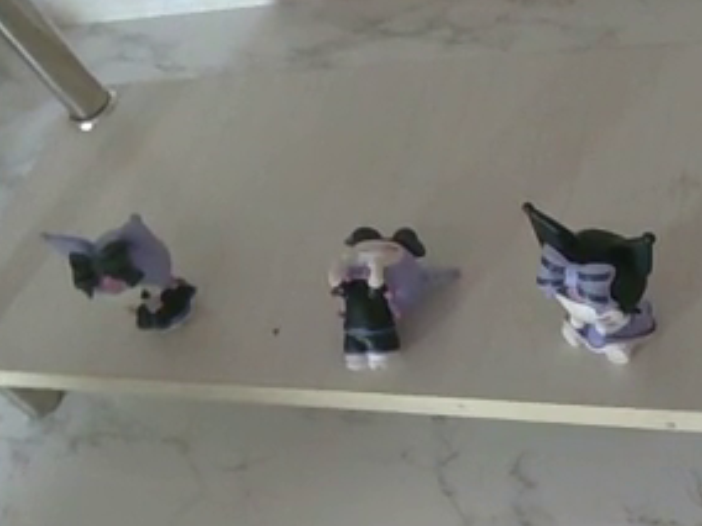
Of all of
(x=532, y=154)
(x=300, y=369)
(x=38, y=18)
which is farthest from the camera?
(x=38, y=18)

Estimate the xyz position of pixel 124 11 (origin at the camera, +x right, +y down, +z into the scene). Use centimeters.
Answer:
(-16.7, -18.7, 78.5)

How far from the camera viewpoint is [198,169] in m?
0.532

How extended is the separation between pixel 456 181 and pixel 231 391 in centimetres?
14.0

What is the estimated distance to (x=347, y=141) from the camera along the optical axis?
0.502 meters

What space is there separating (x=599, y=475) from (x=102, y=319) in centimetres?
24.8

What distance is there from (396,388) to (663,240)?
0.125 m

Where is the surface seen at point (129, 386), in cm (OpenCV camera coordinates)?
(-10.0, 5.8, 45.8)

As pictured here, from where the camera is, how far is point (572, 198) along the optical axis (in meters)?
0.423

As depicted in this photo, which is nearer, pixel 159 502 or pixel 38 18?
pixel 159 502

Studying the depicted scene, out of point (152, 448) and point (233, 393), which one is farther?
point (152, 448)

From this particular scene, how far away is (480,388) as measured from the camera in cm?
37.9

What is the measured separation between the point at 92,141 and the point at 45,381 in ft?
0.528

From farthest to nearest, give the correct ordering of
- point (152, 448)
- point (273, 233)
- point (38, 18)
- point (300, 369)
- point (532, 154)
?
point (38, 18)
point (152, 448)
point (273, 233)
point (532, 154)
point (300, 369)

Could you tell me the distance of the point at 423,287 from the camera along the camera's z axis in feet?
1.355

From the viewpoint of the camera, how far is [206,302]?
0.467m

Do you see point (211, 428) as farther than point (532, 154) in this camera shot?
Yes

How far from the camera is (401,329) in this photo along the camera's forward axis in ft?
1.354

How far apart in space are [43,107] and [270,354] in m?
0.401

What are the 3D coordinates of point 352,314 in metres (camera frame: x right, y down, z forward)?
(0.001, 0.021, 0.397)

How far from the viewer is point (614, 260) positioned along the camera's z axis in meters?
0.329

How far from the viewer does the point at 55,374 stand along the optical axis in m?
0.476

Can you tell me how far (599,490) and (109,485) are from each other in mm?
253
